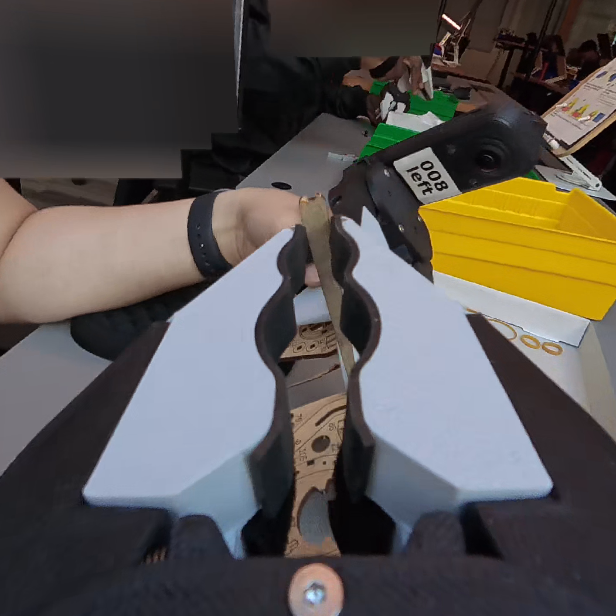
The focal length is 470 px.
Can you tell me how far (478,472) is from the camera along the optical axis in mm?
68

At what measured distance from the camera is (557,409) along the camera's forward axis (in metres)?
0.076

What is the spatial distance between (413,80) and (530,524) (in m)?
1.201

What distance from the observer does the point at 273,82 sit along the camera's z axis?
3.143 ft

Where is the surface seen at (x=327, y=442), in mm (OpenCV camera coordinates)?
(8, 51, 187)

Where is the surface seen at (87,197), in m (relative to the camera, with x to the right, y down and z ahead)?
(-1.035, -0.532, 2.221)

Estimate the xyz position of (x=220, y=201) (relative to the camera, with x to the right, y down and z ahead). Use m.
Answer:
(-0.063, -0.079, 0.340)

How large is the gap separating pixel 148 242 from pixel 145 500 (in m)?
0.315

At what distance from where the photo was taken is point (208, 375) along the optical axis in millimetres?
84

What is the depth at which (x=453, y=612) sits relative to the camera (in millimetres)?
51

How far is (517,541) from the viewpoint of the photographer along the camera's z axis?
2.39 inches

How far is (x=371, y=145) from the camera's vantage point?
0.871 meters

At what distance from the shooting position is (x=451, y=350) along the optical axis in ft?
0.287

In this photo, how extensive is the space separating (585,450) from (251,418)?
0.050 m

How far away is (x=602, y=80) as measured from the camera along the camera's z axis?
1.102 meters
